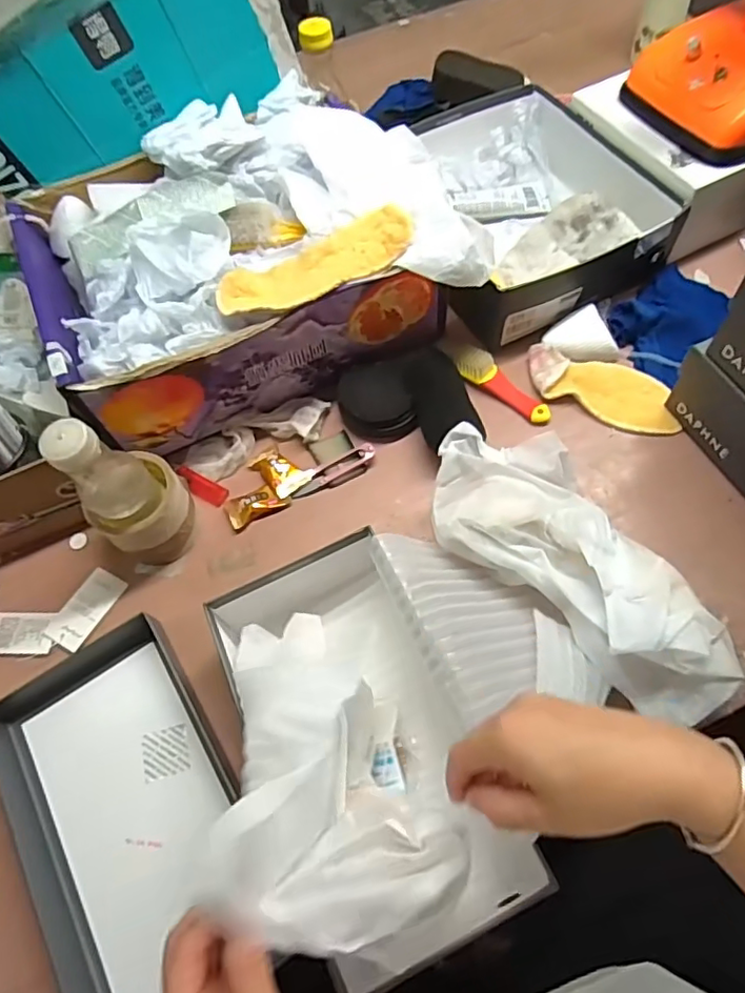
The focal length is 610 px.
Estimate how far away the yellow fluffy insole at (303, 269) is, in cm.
58.5
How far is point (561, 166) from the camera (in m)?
0.710
